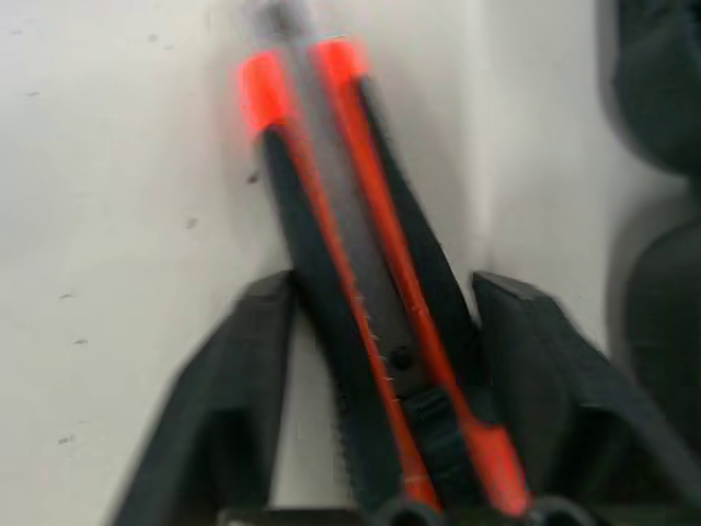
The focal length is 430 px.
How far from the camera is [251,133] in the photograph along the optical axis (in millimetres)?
98

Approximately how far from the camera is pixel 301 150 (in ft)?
0.315

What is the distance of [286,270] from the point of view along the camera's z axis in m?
0.094

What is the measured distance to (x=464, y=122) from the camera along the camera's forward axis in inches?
4.23

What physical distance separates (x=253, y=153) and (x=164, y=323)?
1.66 inches

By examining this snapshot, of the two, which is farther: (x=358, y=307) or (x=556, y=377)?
(x=358, y=307)

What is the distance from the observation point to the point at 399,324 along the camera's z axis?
0.092 meters

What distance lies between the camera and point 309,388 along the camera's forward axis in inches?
3.70

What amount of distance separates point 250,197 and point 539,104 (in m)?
0.078

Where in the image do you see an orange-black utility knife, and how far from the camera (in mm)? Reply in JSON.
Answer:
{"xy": [351, 252], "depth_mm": 94}

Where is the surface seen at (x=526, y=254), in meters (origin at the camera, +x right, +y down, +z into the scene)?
(0.043, -0.002, 0.105)

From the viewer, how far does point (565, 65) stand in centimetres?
11.4

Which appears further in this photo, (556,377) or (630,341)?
(630,341)

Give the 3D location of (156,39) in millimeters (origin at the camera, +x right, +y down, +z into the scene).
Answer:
(-45, -52, 99)

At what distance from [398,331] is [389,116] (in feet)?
0.166

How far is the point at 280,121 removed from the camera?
0.097 meters

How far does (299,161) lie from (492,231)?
0.049m

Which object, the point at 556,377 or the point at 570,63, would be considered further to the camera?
the point at 570,63
